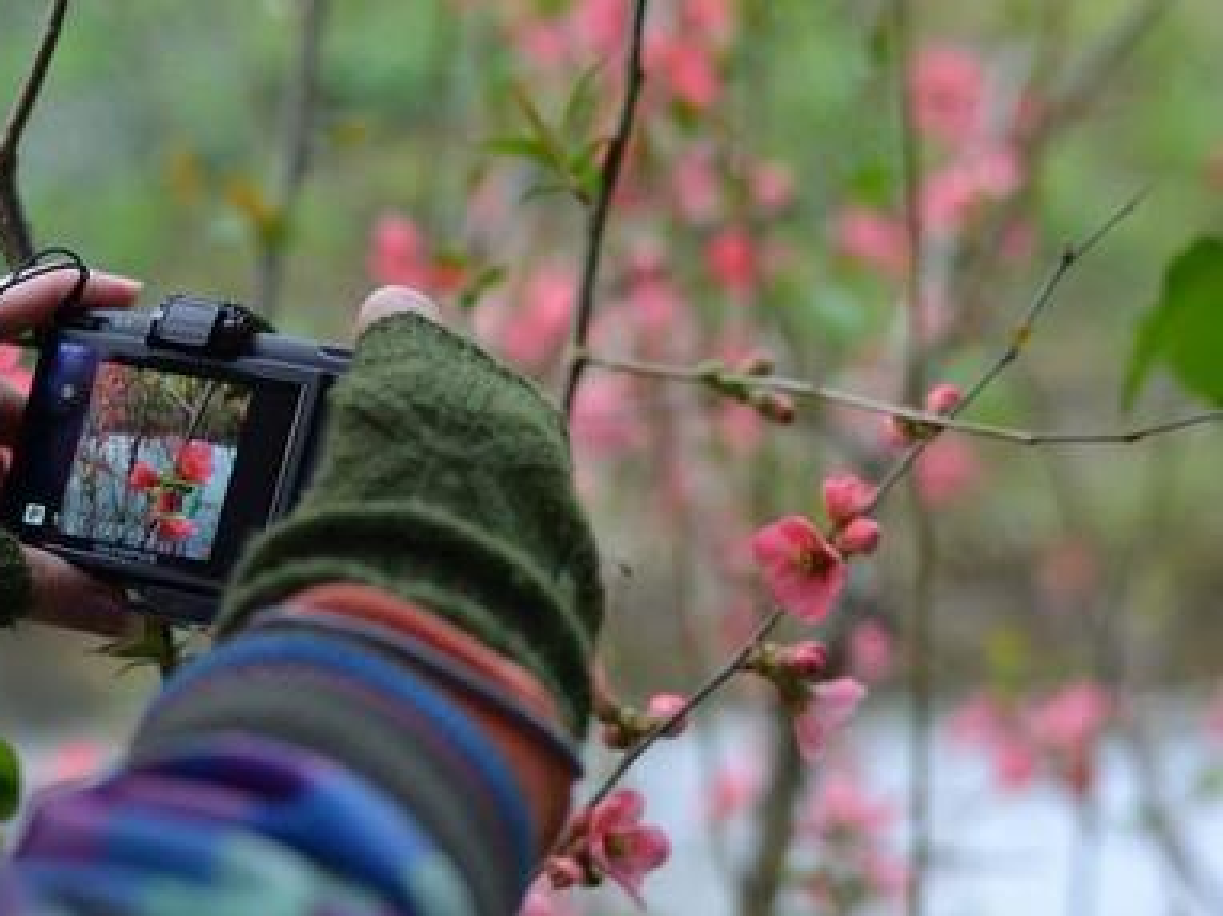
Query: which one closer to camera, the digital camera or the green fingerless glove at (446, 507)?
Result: The green fingerless glove is nearer.
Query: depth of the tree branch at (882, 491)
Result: Estimated at 1171mm.
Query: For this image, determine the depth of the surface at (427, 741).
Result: Looks like 844mm.
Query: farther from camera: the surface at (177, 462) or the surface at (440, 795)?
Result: The surface at (177, 462) sits farther back.
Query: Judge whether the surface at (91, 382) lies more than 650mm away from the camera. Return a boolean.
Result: true
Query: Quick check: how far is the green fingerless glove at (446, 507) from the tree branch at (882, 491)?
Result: 301mm
